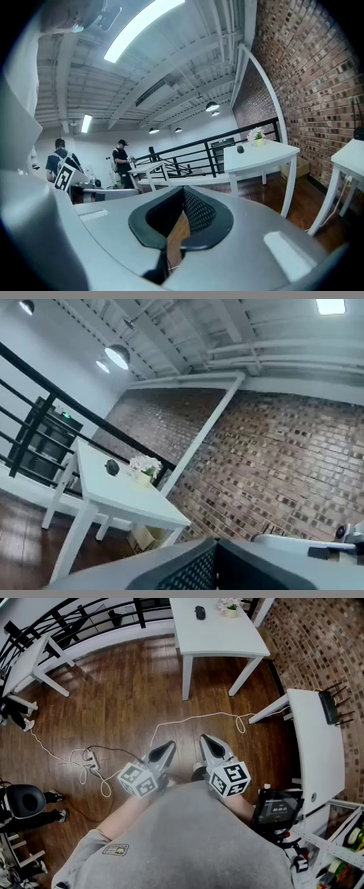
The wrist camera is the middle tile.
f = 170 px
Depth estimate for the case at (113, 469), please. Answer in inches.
I'd say 35.8 in.
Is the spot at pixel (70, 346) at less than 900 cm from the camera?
Yes.
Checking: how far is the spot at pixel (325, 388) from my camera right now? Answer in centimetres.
Estimated at 136.9 cm.
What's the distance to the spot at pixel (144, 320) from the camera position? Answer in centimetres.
Depth: 282.5 cm.
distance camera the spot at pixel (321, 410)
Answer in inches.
It's roughly 51.1 in from the lens.
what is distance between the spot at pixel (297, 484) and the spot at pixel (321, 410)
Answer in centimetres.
My estimate is 81.3 cm.
